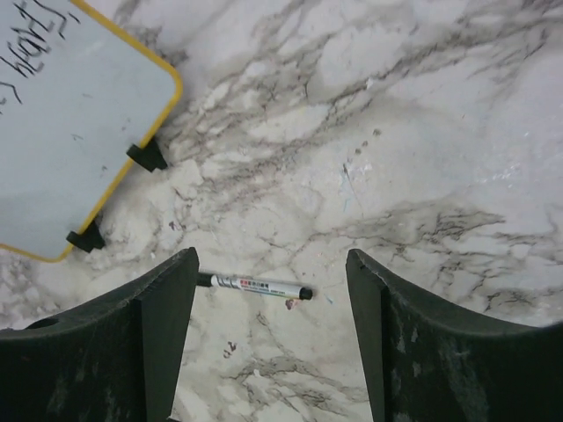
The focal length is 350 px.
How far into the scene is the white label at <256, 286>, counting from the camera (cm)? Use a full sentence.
In camera coordinates, the white label at <256, 286> has a depth of 31cm.
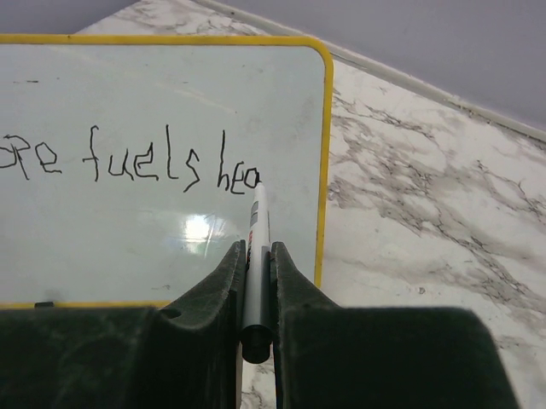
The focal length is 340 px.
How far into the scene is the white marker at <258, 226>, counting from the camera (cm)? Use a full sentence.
In camera coordinates, the white marker at <258, 226> has a depth of 16cm.
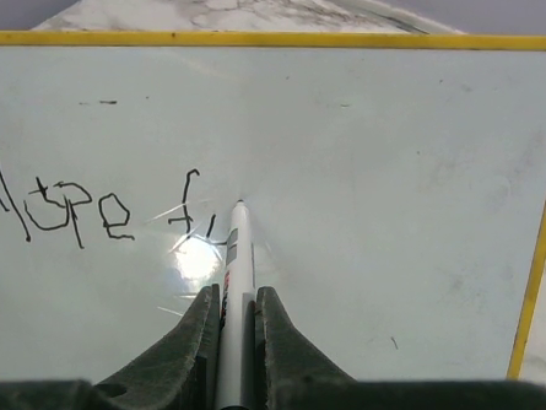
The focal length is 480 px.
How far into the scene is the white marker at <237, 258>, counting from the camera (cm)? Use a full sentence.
In camera coordinates, the white marker at <237, 258> has a depth of 17cm.
